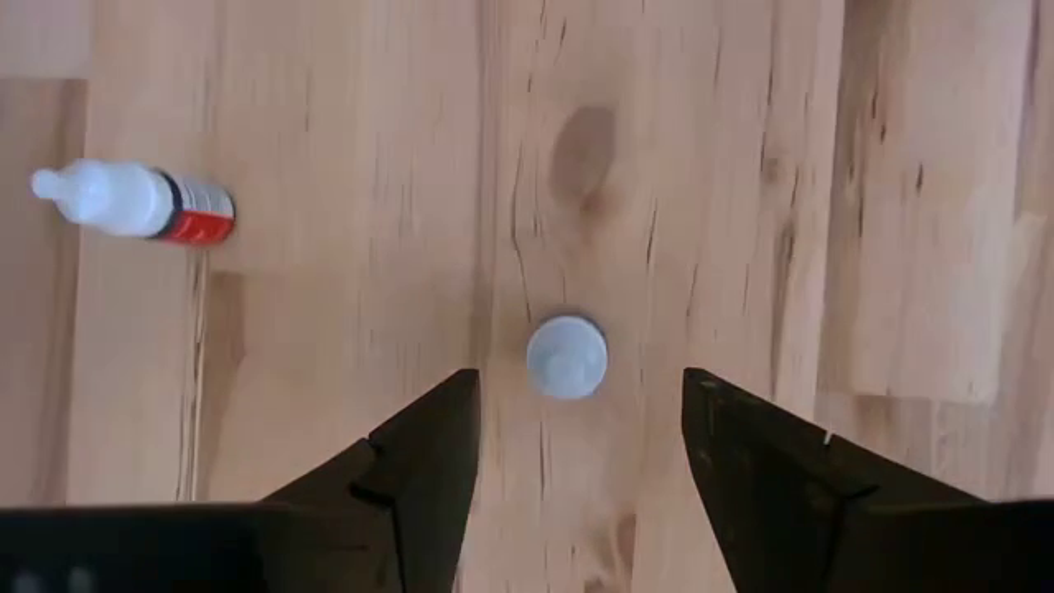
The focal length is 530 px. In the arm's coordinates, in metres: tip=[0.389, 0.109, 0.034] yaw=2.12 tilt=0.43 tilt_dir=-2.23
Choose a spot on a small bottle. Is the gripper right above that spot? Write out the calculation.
Small bottle: at (122, 198)
Spot straight below the gripper: (585, 388)
Error right in the image ≈ -0.109 m
Error up in the image ≈ 0.042 m
Image right, in the arm's axes = (cos(yaw), sin(yaw)) = (cos(2.12), sin(2.12)) = (-0.522, 0.853)
Image up, in the arm's axes = (-sin(yaw), cos(yaw)) = (-0.853, -0.522)
Move = error right · image right + error up · image up = -0.109 · (-0.522, 0.853) + 0.042 · (-0.853, -0.522) = (0.021, -0.115) m
New position = tip + move = (0.389, 0.109) + (0.021, -0.115) = (0.410, -0.006) m
Distance to move = √(0.021² + (-0.115)²) = 0.117 m
Lined up (within 0.02 m)? 0.117 ≥ 0.02, so no
